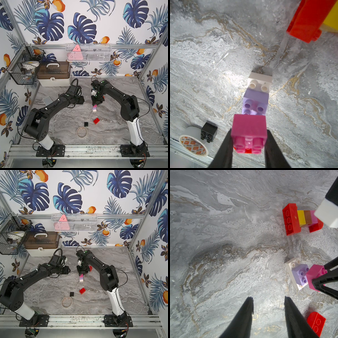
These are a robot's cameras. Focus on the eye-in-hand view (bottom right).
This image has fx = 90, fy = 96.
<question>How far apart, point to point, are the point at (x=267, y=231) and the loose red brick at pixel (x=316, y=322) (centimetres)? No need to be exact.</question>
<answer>About 23 centimetres, straight-line.</answer>
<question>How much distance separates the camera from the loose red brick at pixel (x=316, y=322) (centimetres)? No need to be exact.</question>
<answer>Close to 21 centimetres.</answer>
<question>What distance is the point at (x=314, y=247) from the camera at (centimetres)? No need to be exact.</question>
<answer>Close to 24 centimetres.</answer>
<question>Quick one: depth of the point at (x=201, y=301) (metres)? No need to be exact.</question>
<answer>Maybe 0.19 metres.</answer>
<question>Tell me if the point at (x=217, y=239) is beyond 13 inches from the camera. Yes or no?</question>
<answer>No.</answer>
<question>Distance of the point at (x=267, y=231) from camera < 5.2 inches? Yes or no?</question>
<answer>No.</answer>
